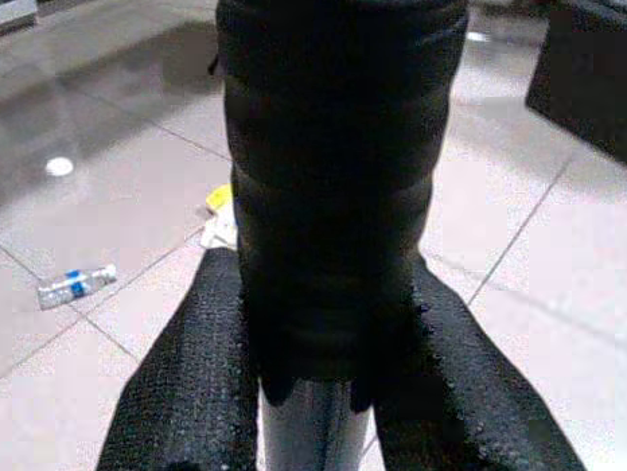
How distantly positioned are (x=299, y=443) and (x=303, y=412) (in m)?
0.010

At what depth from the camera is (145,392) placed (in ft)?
0.201

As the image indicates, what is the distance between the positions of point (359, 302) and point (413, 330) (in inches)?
0.45

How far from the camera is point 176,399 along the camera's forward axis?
0.060 meters

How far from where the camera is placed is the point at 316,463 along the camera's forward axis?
0.320ft

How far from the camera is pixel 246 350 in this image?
0.070 meters

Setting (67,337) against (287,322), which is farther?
(67,337)

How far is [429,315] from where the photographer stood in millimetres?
77

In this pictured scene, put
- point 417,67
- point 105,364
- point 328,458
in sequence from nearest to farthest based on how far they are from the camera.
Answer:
point 417,67
point 328,458
point 105,364

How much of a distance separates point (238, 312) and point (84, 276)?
1096 millimetres

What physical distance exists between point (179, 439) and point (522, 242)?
1262mm

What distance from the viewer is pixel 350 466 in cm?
10.6

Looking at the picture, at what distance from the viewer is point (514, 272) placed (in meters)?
1.158

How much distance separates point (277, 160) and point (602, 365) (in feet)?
3.618

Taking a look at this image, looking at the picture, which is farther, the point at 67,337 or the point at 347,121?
the point at 67,337

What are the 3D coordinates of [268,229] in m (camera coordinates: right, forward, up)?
(-0.005, 0.065, 0.001)

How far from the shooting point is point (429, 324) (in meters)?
0.075

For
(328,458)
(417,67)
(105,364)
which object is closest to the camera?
(417,67)

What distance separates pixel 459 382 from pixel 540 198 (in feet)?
4.546

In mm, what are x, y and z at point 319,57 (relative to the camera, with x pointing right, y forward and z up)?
(1, 55, 18)

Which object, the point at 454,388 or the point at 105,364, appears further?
the point at 105,364

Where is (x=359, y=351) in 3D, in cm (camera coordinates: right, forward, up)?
(0.6, 7.6, -1.6)

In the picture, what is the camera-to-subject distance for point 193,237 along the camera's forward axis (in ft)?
3.875
